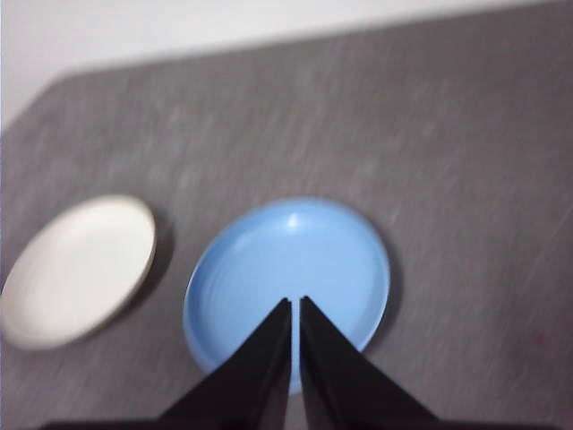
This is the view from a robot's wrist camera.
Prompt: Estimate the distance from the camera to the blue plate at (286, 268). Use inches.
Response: 16.3 inches

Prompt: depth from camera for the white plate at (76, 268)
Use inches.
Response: 19.8 inches

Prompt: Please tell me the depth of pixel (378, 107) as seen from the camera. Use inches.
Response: 21.1 inches

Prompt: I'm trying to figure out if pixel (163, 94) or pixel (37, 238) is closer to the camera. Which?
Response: Pixel (37, 238)

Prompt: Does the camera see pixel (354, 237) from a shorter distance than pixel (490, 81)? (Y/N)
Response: Y

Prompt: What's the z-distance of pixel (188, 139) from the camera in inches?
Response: 24.3 inches

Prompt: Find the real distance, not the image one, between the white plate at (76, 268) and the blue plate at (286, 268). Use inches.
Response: 10.9 inches

